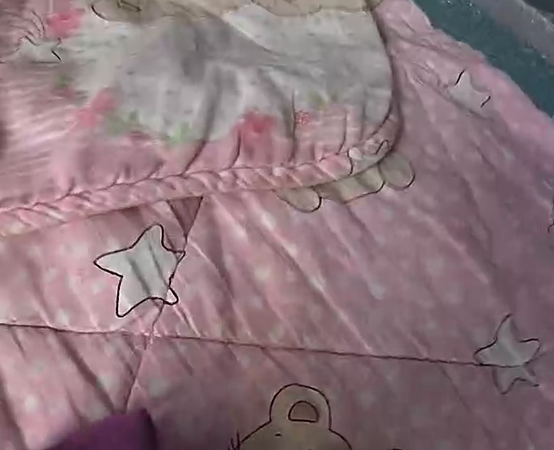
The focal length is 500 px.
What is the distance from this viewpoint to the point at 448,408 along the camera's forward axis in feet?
0.436

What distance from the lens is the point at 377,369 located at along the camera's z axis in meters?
0.135

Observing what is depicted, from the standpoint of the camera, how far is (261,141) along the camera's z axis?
16.6cm

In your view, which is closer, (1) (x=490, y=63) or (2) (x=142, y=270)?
(2) (x=142, y=270)

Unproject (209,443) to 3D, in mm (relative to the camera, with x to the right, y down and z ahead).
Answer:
(-16, 54, 115)

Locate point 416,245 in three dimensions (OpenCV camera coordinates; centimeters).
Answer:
(4.7, 0.5, 16.2)

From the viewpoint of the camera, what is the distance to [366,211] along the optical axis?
166mm

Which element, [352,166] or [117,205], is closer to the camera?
[117,205]

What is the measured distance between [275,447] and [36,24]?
19.1 cm

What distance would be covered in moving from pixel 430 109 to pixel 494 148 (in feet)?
0.103

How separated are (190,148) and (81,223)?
0.138 ft

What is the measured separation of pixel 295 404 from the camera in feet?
0.411

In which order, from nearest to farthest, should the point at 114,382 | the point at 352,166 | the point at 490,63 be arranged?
the point at 114,382, the point at 352,166, the point at 490,63

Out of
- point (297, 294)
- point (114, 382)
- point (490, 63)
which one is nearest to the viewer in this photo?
point (114, 382)

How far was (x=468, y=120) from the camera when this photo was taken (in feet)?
0.677

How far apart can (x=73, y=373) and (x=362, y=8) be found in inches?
8.02

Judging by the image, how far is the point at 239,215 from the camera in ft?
0.509

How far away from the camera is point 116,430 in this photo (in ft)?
0.363

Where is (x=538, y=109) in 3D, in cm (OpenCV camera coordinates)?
(13.4, -6.4, 22.5)

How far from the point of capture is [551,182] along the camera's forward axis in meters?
0.198

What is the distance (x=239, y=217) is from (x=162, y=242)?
0.025 meters

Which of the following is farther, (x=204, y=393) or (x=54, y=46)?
(x=54, y=46)

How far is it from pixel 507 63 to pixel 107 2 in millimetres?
202
